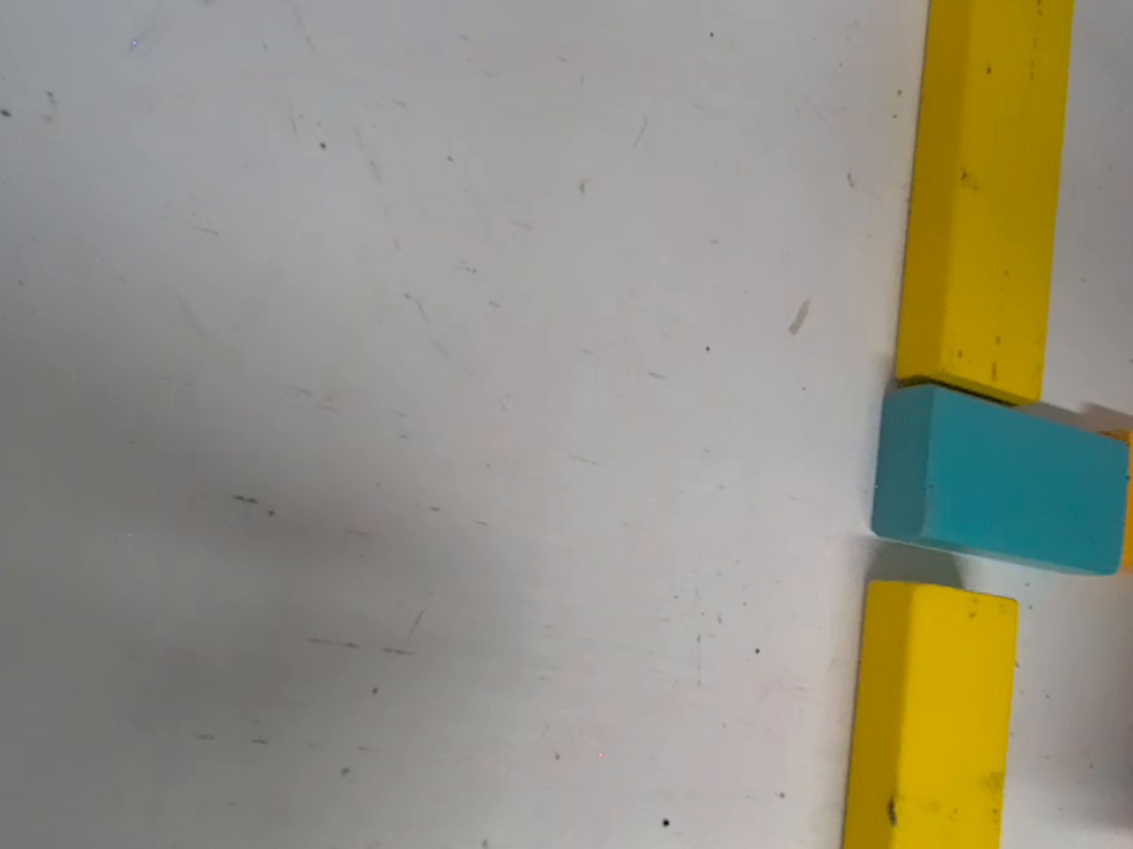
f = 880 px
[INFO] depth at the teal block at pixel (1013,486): 185 mm
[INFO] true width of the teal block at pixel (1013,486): 30 mm
